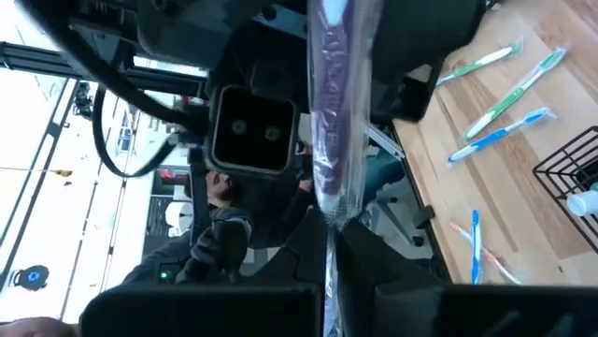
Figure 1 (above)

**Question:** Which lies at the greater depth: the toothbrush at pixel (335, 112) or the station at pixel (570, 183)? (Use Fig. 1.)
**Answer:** station

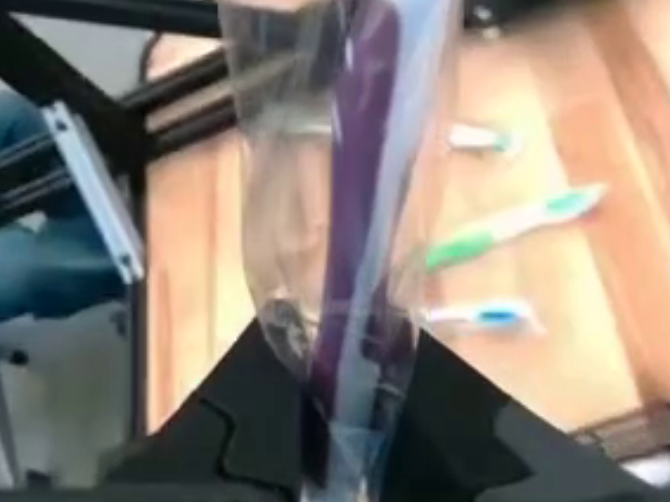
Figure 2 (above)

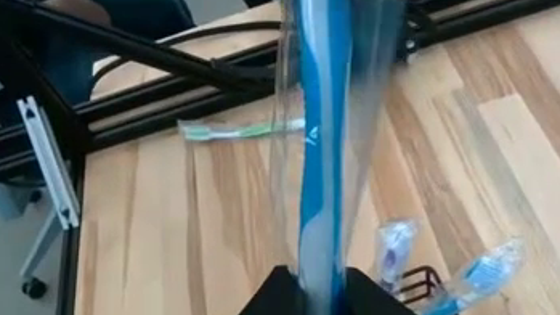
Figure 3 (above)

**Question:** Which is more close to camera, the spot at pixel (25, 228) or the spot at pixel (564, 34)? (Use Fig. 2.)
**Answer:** spot at pixel (564, 34)

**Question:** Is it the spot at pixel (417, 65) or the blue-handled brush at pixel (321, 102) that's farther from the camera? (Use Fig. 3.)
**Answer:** spot at pixel (417, 65)

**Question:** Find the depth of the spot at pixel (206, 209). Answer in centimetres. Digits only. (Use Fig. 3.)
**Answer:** 55.5

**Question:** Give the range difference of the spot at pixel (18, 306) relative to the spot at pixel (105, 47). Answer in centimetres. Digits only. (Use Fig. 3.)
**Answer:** 104.8

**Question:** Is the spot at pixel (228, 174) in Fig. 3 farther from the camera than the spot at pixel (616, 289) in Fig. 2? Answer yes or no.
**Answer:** yes

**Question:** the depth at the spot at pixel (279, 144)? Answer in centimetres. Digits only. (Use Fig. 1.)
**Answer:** 16.6

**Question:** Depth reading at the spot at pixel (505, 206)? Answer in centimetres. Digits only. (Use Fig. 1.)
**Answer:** 46.7

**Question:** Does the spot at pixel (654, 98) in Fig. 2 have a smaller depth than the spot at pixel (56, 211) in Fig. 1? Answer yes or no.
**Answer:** yes

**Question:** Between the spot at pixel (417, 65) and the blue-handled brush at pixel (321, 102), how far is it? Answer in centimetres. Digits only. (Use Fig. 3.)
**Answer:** 55.1

